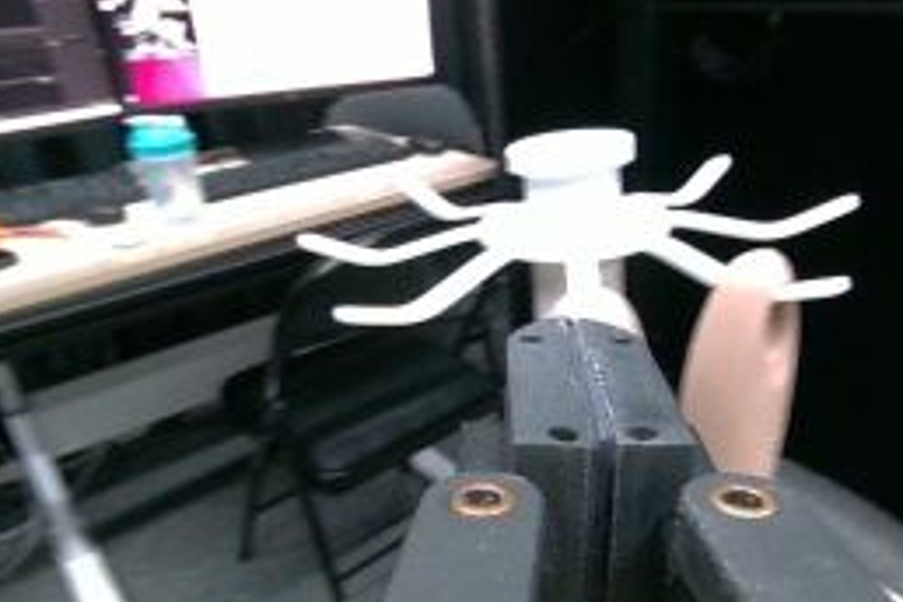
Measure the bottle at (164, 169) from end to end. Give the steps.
Physical span ≈ 15.9 cm
Opposite edges: (157, 118), (172, 221)
Span in the image = √((172 − 157)² + (221 − 118)²) = 104 px
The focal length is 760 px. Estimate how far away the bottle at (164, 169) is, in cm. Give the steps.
Depth = focal length × physical span / span in the image = 760 × 15.9 / 104 = 116.2 cm
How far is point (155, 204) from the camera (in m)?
1.222
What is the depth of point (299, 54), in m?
1.515
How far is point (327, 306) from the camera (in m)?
1.060
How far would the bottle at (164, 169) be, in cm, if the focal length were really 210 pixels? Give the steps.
Depth = focal length × physical span / span in the image = 210 × 15.9 / 104 = 32.1 cm
